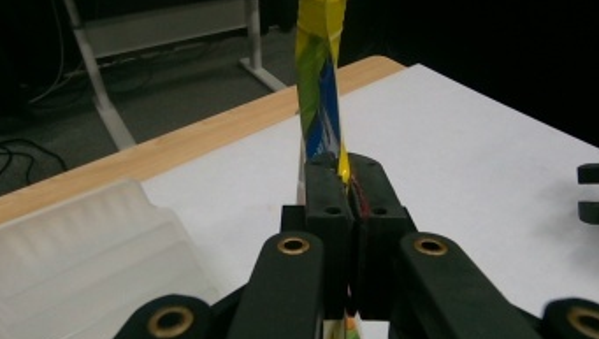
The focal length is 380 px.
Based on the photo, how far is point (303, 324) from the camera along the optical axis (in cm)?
5.4

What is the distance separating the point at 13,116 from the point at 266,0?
56.32 inches

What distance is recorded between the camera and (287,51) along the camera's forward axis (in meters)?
2.171

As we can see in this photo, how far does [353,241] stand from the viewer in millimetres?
84

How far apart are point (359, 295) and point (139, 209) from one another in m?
0.293

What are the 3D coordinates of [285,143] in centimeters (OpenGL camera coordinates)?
(-1.9, 3.5, -50.5)

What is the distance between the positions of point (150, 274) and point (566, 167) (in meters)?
0.503

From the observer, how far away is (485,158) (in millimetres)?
493

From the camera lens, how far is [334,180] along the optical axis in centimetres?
9.5

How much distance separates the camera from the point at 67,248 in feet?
1.016

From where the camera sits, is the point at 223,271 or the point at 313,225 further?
the point at 223,271

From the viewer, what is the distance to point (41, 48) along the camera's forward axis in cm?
164.9

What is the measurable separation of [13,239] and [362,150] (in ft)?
1.228

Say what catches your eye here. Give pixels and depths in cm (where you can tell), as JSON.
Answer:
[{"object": "pouch", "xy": [322, 102]}, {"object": "tray", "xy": [69, 260], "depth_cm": 30.1}]

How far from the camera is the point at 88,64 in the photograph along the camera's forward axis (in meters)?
1.464

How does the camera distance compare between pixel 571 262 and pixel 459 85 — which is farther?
pixel 459 85

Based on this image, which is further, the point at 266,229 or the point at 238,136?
the point at 238,136

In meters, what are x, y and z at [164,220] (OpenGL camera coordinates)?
(-0.121, -0.045, -0.342)
